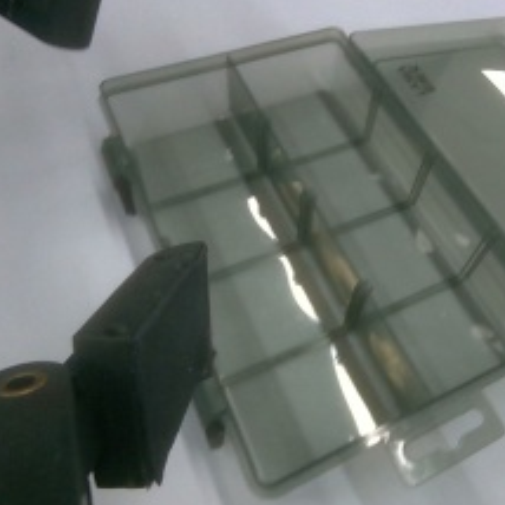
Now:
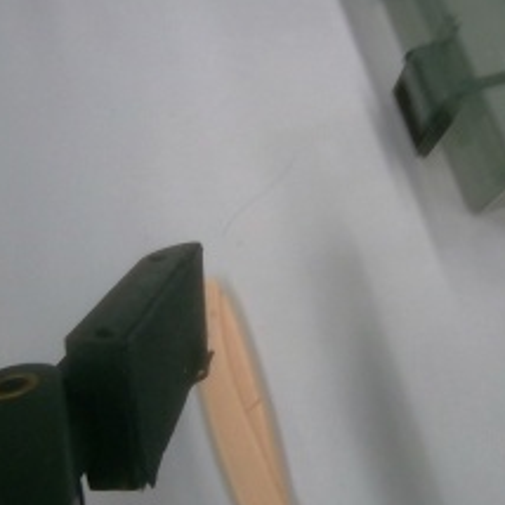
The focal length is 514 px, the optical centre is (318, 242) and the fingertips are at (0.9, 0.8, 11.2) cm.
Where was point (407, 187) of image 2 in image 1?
[208, 480]
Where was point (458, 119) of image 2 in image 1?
[228, 427]
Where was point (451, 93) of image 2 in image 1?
[219, 410]
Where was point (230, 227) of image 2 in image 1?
out of view
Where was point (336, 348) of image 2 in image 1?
out of view
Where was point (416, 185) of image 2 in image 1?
[216, 476]
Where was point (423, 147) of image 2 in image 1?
[214, 441]
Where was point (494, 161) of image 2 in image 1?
[251, 476]
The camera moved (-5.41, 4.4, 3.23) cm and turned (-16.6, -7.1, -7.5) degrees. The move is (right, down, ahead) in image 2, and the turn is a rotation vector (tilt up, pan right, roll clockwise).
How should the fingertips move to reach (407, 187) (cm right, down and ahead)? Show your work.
In image 1: (208, 480)
Lens distortion: small
Without the rotation = (208, 480) rotated by (16.6, 7.1, 7.5) degrees = (262, 303)
Parallax in x = 262 - 407 = -145 px
Pixels from centre = 262 - 318 = -56 px
Depth = (focal length · move right - pixels from centre · move ahead) / parallax = (514 · (-5.41) - (-56) · 3.23) / (-145) = (-2780.74 - (-180.88)) / (-145) = -2599.86 / (-145) = 17.9 cm
Right of the camera = (x - centre x) · depth / focal length = (407 - 318) · 17.9 / 514 = 3.1 cm
Down from the camera = (y - centre y) · depth / focal length = (187 - 242) · 17.9 / 514 = -1.9 cm
Offset = (right, down, depth) - fingertips = (3.1, -1.9, 17.9) - (0.9, 0.8, 11.2) = (2.2, -2.7, 6.7) cm
Between the fingers? no
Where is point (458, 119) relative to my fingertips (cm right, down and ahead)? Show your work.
In image 1: (228, 427)
Lens distortion: small
Without the rotation = (228, 427) rotated by (16.6, 7.1, 7.5) degrees = (284, 261)
Parallax in x = 284 - 458 = -174 px
Pixels from centre = 284 - 318 = -34 px
Depth = (focal length · move right - pixels from centre · move ahead) / parallax = (514 · (-5.41) - (-34) · 3.23) / (-174) = (-2780.74 - (-109.82)) / (-174) = -2670.92 / (-174) = 15.4 cm
Right of the camera = (x - centre x) · depth / focal length = (458 - 318) · 15.4 / 514 = 4.2 cm
Down from the camera = (y - centre y) · depth / focal length = (119 - 242) · 15.4 / 514 = -3.7 cm
Offset = (right, down, depth) - fingertips = (4.2, -3.7, 15.4) - (0.9, 0.8, 11.2) = (3.3, -4.5, 4.2) cm
Between the fingers? no
